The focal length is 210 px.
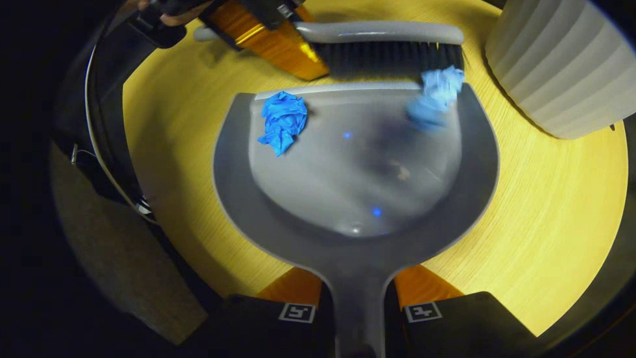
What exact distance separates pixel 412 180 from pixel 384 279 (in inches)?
3.93

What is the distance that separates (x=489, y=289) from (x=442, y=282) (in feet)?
0.536

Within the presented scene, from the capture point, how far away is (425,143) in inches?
6.40

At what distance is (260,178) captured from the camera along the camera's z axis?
0.619 ft

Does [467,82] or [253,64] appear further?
[253,64]

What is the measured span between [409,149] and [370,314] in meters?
0.149

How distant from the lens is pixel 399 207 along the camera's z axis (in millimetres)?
160

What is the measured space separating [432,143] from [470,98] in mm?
64

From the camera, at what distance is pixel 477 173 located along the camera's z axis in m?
0.126

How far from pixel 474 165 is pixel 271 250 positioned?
0.167m

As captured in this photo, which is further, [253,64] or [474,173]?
[253,64]

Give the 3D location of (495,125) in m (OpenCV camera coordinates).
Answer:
(0.204, -0.068, 0.167)

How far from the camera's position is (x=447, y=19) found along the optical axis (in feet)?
0.638

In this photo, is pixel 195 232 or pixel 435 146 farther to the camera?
pixel 195 232

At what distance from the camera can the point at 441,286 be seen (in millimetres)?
80

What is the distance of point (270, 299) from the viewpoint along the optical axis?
87 mm

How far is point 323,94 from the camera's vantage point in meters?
0.185

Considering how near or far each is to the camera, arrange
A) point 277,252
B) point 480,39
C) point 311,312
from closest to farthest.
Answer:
point 311,312 → point 277,252 → point 480,39

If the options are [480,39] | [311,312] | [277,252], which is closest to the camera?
[311,312]

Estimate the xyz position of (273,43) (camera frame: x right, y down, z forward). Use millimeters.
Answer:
(-48, -136, 147)

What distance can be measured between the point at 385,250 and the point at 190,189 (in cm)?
26.4

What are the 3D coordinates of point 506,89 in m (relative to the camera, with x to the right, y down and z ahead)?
(0.230, -0.125, 0.153)

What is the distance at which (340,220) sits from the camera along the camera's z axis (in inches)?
6.66
